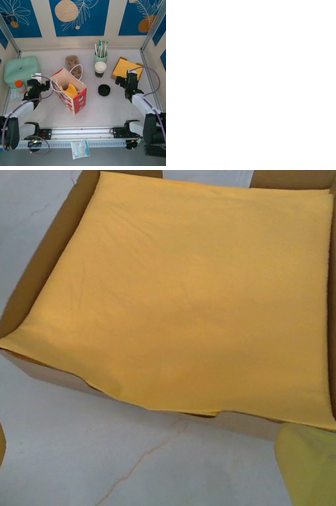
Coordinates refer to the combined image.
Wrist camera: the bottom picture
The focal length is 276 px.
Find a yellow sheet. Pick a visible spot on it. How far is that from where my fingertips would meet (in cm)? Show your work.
Where the fingertips would meet: pixel (140, 436), depth ≈ 9.4 cm
Yellow sheet: pixel (194, 289), depth ≈ 19.4 cm
Ahead = object depth - fingertip depth = 19.4 - 9.4 = 10.0 cm
Right of the fingertips ≈ 3.9 cm
Down from the fingertips ≈ -6.8 cm
Straight-line distance = sqrt(ahead^2 + right^2 + down^2) = sqrt(10.0^2 + 3.9^2 + (-6.8)^2) = 12.7 cm
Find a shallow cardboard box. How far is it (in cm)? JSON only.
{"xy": [34, 289], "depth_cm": 20.0}
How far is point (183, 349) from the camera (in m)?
0.171
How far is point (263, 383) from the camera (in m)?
0.156
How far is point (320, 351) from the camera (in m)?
0.166
